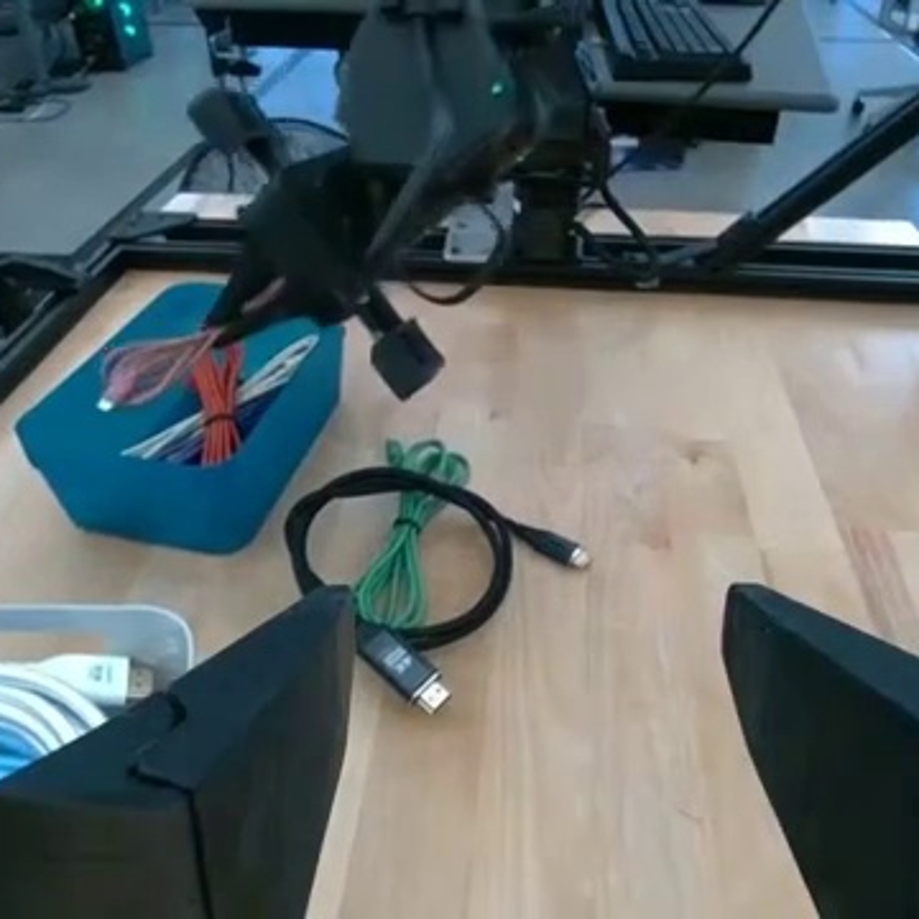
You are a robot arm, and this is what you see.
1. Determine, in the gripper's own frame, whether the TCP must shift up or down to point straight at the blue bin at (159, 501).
down
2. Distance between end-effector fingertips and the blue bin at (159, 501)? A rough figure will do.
353 mm
